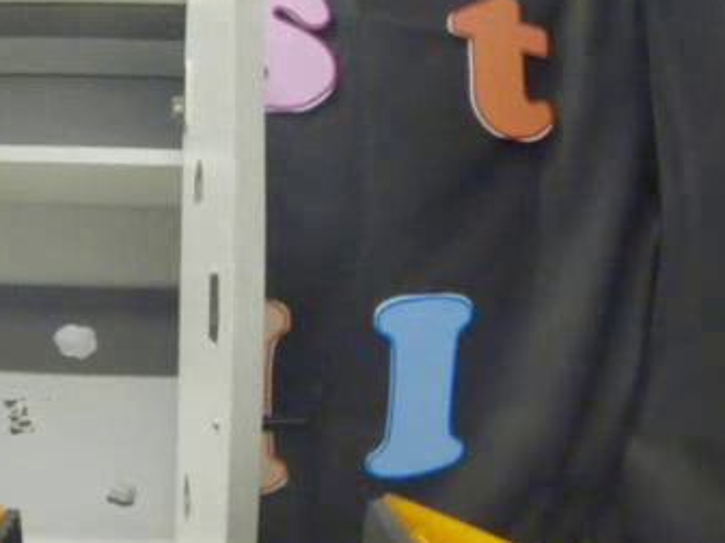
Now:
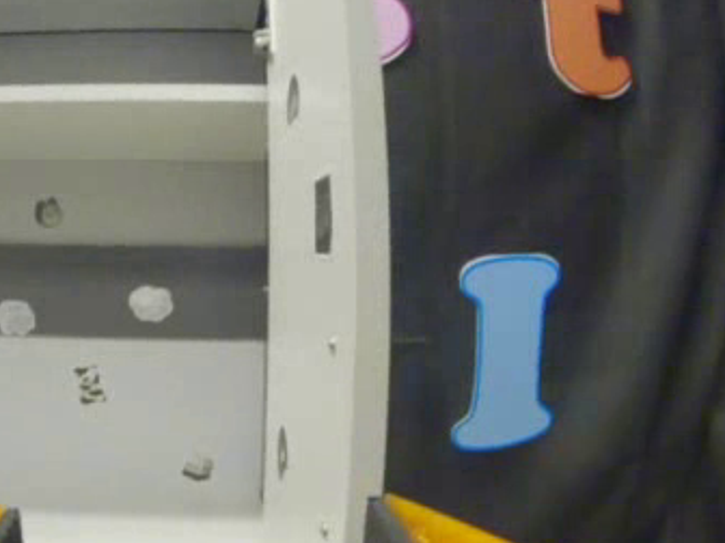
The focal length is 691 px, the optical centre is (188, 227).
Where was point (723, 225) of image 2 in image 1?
[640, 263]
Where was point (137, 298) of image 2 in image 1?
[62, 335]
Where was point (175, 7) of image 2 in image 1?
[102, 58]
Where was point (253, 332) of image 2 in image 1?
[169, 371]
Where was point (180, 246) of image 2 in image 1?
[103, 287]
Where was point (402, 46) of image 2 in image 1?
[326, 91]
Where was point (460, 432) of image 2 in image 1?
[374, 460]
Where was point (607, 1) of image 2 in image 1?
[533, 44]
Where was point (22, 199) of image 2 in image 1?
out of view
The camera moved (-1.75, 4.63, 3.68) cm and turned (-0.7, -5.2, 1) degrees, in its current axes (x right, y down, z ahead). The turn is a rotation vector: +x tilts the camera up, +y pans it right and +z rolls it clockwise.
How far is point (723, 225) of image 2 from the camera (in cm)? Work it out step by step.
Match in image 1: (640, 263)
Lens distortion: too large to triangulate
Depth ~ 88.4 cm
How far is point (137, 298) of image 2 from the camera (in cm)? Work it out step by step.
Match in image 1: (62, 335)
Lens distortion: too large to triangulate
Depth ~ 78.4 cm
